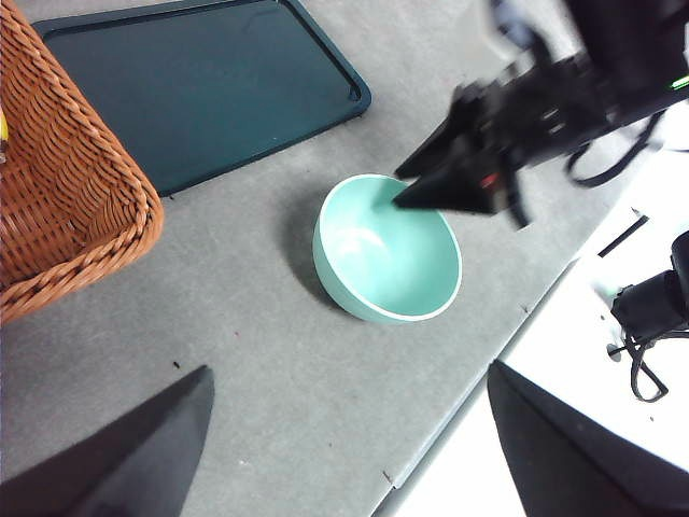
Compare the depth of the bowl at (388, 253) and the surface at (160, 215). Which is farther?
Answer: The bowl at (388, 253)
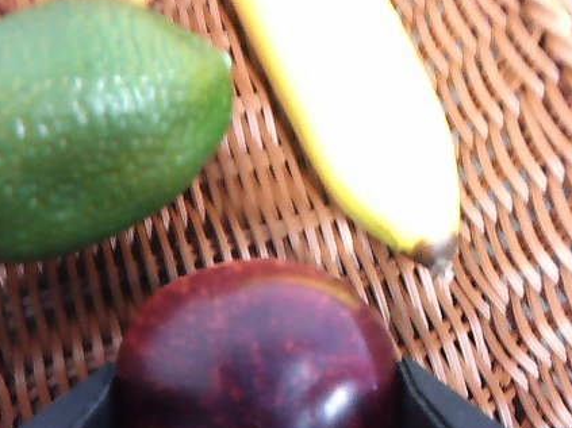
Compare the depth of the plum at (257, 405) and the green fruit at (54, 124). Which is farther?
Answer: The green fruit
